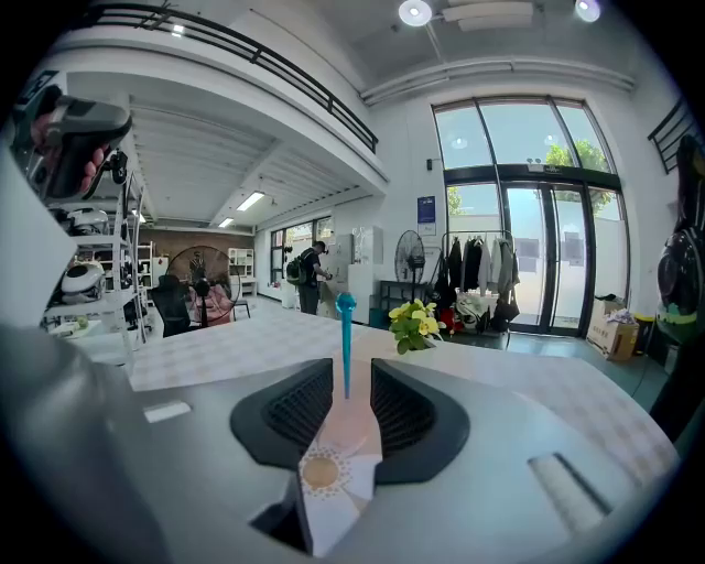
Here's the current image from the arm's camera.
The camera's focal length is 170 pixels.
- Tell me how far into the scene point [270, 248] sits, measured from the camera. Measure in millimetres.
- Looks like 5285 millimetres.
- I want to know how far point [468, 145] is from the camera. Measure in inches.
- About 85.3 inches.
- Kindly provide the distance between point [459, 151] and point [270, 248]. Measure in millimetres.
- Around 5809 millimetres, point to point.
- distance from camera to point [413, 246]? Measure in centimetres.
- Looks like 231.7 centimetres.
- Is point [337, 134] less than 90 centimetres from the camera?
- Nope.
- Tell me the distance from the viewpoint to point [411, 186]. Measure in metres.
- Its depth is about 2.656 metres.
